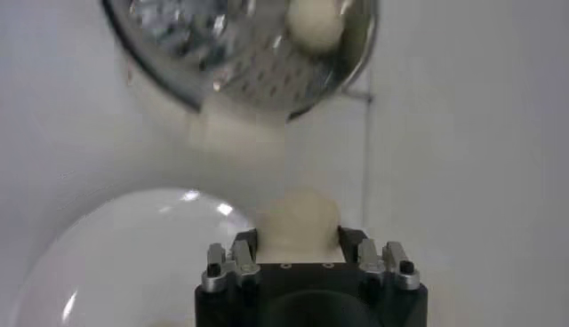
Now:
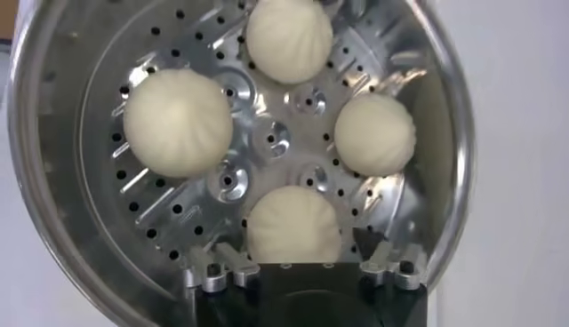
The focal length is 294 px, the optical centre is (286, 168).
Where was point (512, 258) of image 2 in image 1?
[414, 153]
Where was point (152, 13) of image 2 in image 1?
out of view
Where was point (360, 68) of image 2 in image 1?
out of view
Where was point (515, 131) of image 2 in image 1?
[421, 62]
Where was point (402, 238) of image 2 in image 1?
[330, 88]
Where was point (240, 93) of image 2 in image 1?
out of view
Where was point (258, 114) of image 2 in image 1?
out of view
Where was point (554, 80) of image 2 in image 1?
[445, 22]
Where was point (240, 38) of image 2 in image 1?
out of view
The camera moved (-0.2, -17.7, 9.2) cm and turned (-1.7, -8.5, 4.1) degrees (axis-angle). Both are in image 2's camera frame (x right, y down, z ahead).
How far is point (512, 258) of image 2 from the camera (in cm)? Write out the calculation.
Same point in image 1: (414, 153)
Lens distortion: small
With the camera's turn undone = (414, 153) rotated by (1.7, 8.5, -4.1) degrees = (468, 131)
Shift in y = 131 − 258 = -127 px
Pixels from centre = 131 − 168 = -37 px
Depth = (focal length × move down − pixels from centre × move ahead) / shift = (294 × (-17.7) − (-37) × 9.2) / (-127) = (-5203.8 − (-340.4)) / (-127) = -4863.4 / (-127) = 38.3 cm
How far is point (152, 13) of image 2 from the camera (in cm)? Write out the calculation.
Same point in image 1: out of view, so can't triangulate
Estimated depth ≈ 22.9 cm
